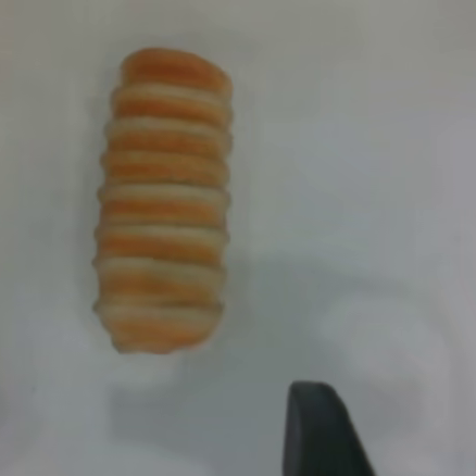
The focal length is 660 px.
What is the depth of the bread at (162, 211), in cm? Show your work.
Real size ≈ 14.4 cm
Endpoints: (154, 352), (172, 50)
Size in the image = √((172 − 154)² + (352 − 50)²) = 303 px
Depth = focal length × real size / size in the image = 660 × 14.4 / 303 = 31.4 cm
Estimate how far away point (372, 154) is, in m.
0.352
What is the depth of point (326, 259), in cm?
34.5
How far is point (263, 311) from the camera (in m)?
0.341
